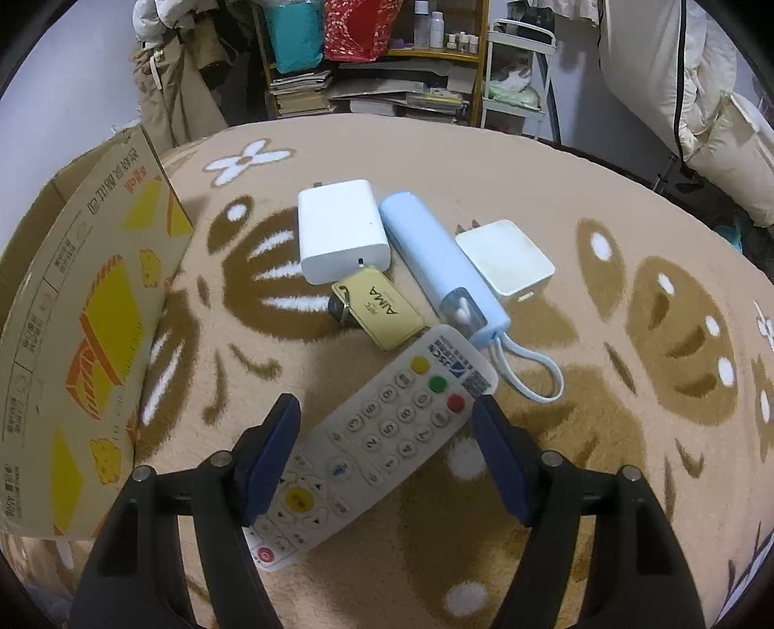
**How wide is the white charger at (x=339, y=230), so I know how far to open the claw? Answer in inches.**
1.9

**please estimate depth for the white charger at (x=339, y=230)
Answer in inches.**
6.3

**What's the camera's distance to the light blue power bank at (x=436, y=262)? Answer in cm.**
15.1

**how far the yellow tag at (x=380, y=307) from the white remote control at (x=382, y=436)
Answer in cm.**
6.8

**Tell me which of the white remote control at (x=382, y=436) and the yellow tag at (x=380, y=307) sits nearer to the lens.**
white remote control

